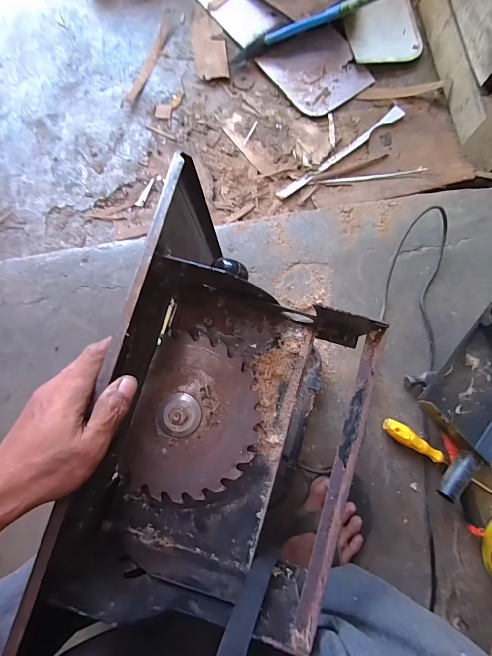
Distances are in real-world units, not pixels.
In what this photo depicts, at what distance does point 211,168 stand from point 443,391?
2.310 feet

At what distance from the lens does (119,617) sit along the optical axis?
26.5 centimetres

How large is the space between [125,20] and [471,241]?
3.529ft

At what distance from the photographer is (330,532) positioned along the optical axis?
0.308 meters

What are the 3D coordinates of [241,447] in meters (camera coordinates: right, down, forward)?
(-0.005, 0.138, 0.366)

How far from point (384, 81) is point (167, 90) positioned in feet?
1.852

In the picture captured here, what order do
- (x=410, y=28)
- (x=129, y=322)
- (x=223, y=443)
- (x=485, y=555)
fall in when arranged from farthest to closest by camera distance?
1. (x=410, y=28)
2. (x=485, y=555)
3. (x=223, y=443)
4. (x=129, y=322)

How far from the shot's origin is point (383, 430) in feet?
1.834

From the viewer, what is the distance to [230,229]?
63.5cm

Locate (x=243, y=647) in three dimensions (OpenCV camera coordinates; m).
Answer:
(-0.002, 0.277, 0.273)

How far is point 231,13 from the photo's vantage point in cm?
85.2

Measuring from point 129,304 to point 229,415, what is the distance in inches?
6.94

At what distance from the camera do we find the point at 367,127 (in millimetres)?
774

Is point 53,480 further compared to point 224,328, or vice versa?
point 224,328

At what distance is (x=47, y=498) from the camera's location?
0.750 feet

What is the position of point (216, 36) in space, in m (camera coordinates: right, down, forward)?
(-0.080, -0.780, 0.846)

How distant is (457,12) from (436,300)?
665mm

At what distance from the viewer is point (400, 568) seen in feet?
1.748

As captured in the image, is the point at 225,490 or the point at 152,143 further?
the point at 152,143

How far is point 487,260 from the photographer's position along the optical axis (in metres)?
0.582

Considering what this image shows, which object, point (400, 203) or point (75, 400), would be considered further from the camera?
point (400, 203)

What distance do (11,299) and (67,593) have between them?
0.564 metres

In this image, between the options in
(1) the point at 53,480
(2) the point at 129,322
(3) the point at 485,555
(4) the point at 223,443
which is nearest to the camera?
(1) the point at 53,480
